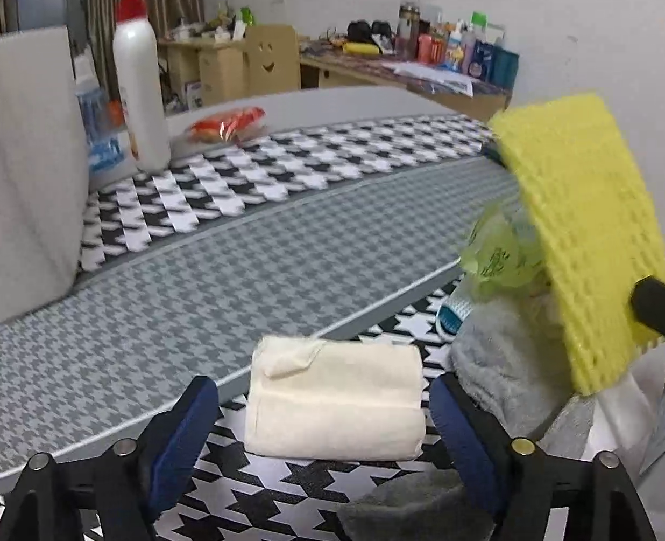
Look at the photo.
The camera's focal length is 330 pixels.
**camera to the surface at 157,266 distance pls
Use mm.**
That's 183 mm.

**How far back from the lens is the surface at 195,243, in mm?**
Roughly 200 mm.

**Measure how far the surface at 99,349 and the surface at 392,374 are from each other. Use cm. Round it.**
Close to 15 cm.

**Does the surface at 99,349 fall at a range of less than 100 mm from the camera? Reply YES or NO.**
NO

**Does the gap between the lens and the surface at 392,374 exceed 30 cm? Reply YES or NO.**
NO

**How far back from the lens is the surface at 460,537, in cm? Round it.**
The surface at 460,537 sits about 7 cm away.

